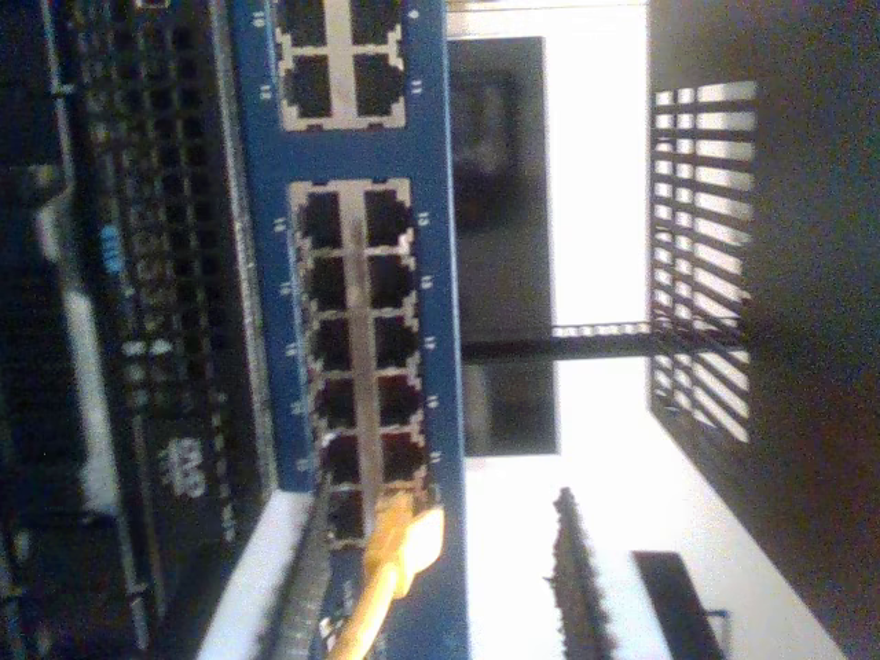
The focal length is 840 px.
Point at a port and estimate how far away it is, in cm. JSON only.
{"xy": [395, 337], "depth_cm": 19.0}
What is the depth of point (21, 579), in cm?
18.6
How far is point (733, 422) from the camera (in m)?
0.454
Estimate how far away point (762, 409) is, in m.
0.410
